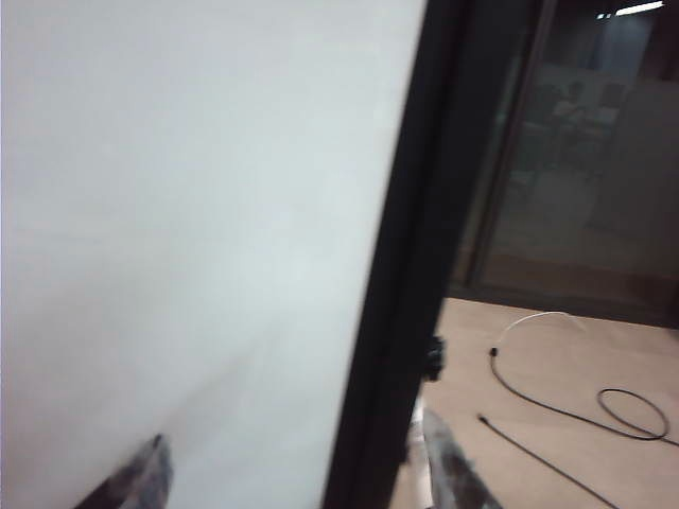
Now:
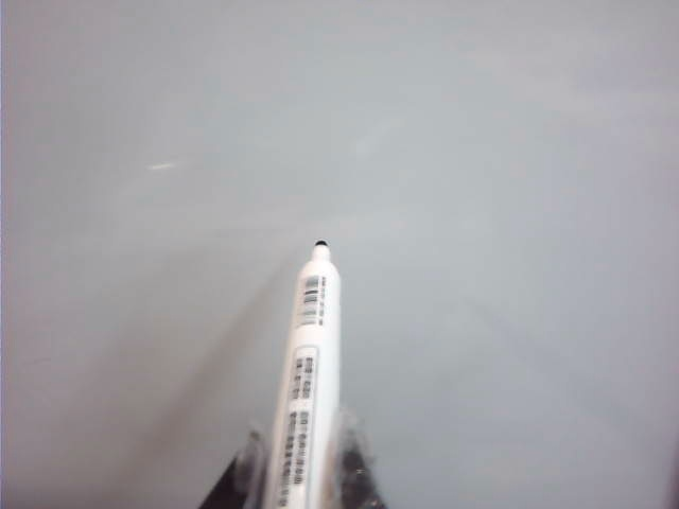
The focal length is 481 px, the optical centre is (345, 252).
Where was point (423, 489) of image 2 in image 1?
out of view
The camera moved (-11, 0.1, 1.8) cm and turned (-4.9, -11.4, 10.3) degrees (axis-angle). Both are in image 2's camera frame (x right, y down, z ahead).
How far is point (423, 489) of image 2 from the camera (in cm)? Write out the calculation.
In image 1: out of view, so can't triangulate
Depth by eye: about 29.4 cm
